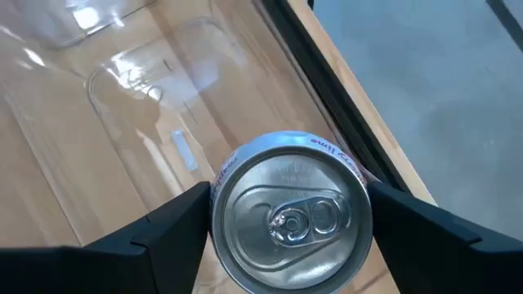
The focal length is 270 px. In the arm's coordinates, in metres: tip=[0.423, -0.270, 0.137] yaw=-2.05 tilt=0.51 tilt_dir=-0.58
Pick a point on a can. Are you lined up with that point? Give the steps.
Can: pixel (291, 213)
Where the gripper would land: (292, 192)
Offset right in the picture ~ -0.003 m
Offset up in the picture ~ -0.006 m
Picture right, in the arm's axes = (cos(yaw), sin(yaw)) = (cos(-2.05), sin(-2.05)) = (-0.461, -0.887)
Picture up, in the arm's axes = (-sin(yaw), cos(yaw)) = (0.887, -0.461)
Move = offset right * picture right + offset up * picture up = -0.003 * (-0.461, -0.887) + (-0.006) * (0.887, -0.461) = (-0.004, 0.005) m
Target = tip + move = (0.423, -0.270) + (-0.004, 0.005) = (0.419, -0.265) m
Distance to move = sqrt((-0.004)**2 + 0.005**2) = 0.006 m
Lined up (within 0.02 m)? 0.006 < 0.02, so yes
